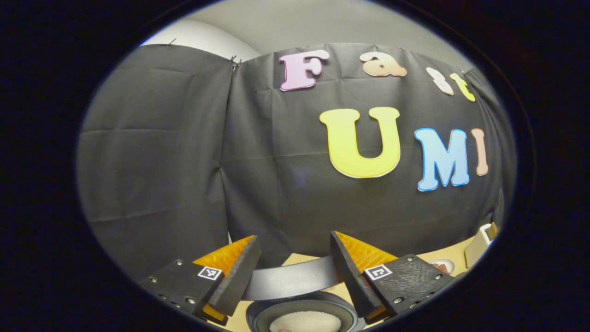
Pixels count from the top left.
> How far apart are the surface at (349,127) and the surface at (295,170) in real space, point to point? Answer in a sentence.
It comes to 307 millimeters.
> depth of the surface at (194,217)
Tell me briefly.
Maybe 481 millimeters.
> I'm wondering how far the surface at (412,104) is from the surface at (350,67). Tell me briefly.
387 millimeters
